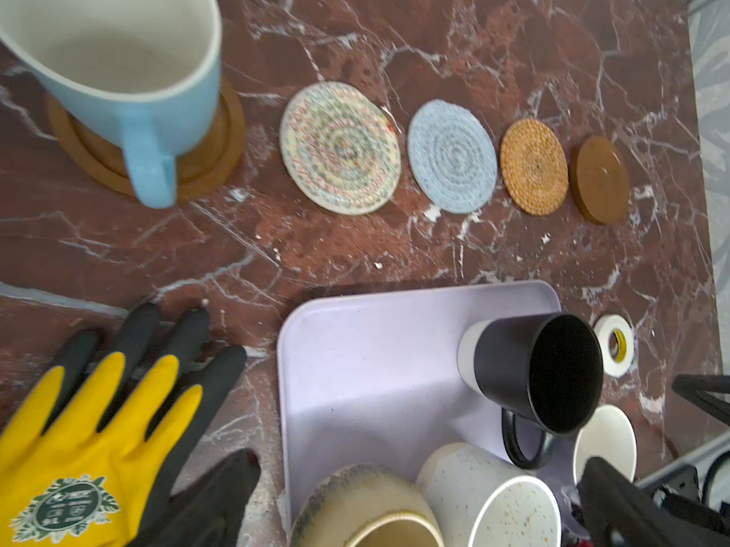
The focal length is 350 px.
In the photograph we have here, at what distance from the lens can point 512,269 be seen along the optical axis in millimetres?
375

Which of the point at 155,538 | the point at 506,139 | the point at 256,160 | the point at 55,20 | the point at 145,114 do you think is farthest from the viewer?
the point at 506,139

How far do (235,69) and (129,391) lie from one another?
228 millimetres

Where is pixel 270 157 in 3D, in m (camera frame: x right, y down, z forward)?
(-0.073, -0.087, 0.296)

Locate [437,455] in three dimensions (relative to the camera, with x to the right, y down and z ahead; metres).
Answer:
(0.065, 0.150, 0.302)

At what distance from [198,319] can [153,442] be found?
0.072m

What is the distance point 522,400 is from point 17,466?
0.982ft

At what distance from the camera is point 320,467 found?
288 millimetres

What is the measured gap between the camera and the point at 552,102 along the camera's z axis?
16.37 inches

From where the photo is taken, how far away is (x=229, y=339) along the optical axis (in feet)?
0.906

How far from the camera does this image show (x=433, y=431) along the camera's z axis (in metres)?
0.324

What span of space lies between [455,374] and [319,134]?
0.240 meters

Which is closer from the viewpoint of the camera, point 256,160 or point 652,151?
point 256,160

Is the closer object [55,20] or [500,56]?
[55,20]

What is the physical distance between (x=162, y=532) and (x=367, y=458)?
25.4 centimetres

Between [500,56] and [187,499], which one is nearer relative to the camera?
[187,499]

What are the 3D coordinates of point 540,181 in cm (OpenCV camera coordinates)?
(20.8, -10.2, 39.2)

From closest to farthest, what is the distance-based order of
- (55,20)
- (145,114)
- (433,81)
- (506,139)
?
(145,114)
(55,20)
(433,81)
(506,139)

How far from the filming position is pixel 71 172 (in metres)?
0.254

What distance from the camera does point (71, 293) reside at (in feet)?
0.818

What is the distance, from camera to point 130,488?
229 millimetres

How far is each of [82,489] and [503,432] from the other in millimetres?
296

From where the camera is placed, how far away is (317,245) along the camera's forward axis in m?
0.303
